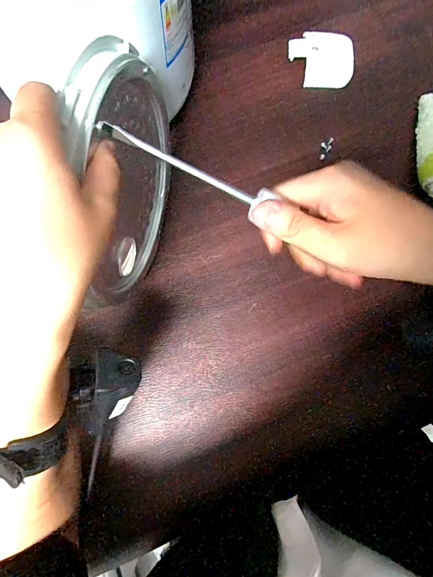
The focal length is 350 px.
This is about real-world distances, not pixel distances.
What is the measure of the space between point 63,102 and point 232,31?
36.2 cm

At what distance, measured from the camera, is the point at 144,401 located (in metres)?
0.356

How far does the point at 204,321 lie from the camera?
14.76 inches

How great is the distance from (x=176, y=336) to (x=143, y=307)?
0.046 meters

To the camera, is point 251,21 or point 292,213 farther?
point 251,21

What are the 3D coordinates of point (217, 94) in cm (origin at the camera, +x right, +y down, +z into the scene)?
(0.1, -24.0, 43.8)

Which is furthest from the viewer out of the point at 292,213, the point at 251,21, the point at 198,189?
the point at 251,21

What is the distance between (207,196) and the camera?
15.78 inches

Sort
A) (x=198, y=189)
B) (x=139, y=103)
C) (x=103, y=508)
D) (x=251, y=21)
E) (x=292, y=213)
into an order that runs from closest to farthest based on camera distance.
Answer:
(x=292, y=213)
(x=139, y=103)
(x=103, y=508)
(x=198, y=189)
(x=251, y=21)

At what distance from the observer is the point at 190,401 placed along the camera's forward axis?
1.171ft

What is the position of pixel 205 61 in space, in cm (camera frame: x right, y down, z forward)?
(-1.4, -28.4, 44.2)

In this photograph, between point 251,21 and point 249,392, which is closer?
point 249,392

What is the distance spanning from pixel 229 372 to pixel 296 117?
0.314 m

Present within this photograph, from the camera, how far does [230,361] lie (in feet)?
1.200

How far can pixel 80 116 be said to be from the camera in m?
0.198

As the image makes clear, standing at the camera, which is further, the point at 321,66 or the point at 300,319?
the point at 321,66

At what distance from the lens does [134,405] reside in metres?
0.355

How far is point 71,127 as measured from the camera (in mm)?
194

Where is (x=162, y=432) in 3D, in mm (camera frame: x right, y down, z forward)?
(-54, 144, 352)

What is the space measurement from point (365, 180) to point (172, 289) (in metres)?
0.225

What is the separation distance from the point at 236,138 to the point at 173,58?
119 millimetres

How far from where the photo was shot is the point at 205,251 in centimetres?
39.3
